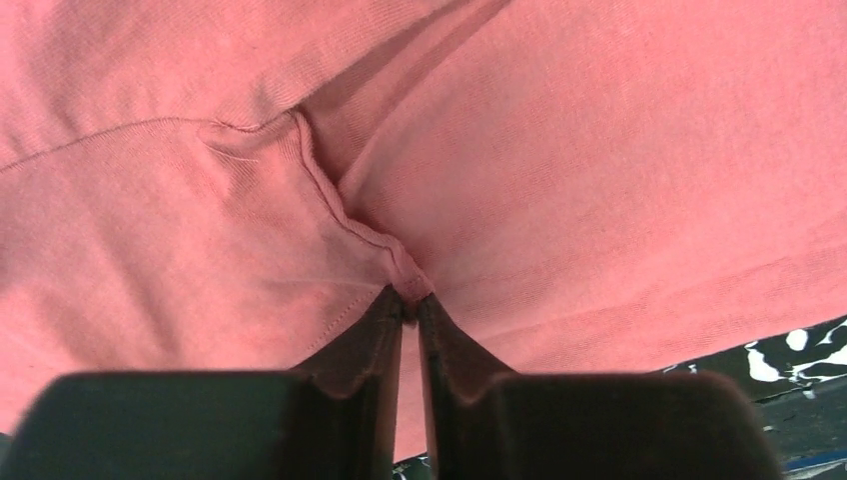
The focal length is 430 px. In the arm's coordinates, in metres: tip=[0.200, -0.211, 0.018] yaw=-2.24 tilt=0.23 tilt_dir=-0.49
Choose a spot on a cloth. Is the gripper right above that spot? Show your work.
Cloth: pixel (562, 162)
Spot straight below the gripper: (408, 295)
Gap right in the image ≈ 0.042 m
Gap up in the image ≈ 0.052 m
Image right, in the arm's axes = (cos(yaw), sin(yaw)) = (cos(-2.24), sin(-2.24)) = (-0.620, -0.784)
Image up, in the arm's axes = (-sin(yaw), cos(yaw)) = (0.784, -0.620)
Move = gap right × image right + gap up × image up = 0.042 × (-0.620, -0.784) + 0.052 × (0.784, -0.620) = (0.015, -0.065) m
Goal = tip + move = (0.200, -0.211) + (0.015, -0.065) = (0.215, -0.276) m
Distance to move = √(0.015² + (-0.065)²) = 0.067 m
Lined up (within 0.02 m)? 0.067 ≥ 0.02, so no
